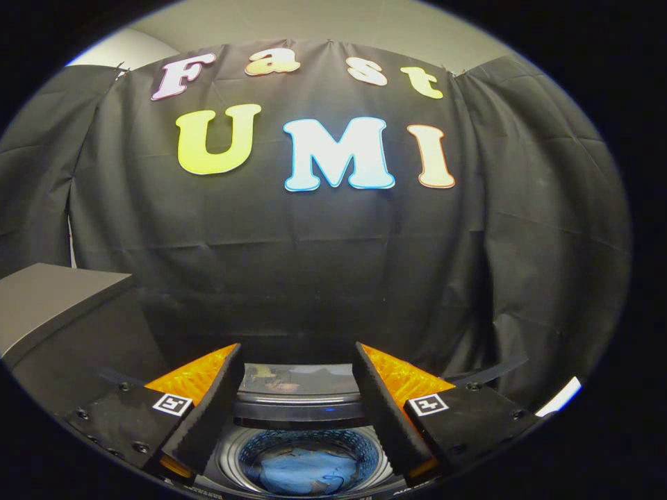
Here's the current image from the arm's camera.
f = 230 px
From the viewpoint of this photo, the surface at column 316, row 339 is 30.5 in away.
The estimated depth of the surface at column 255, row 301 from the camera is 28.5 in.
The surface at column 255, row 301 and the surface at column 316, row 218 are 15.0 in apart.
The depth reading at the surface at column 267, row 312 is 28.9 in.
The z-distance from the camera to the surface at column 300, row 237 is 27.6 in.
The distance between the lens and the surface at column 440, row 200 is 28.6 in.
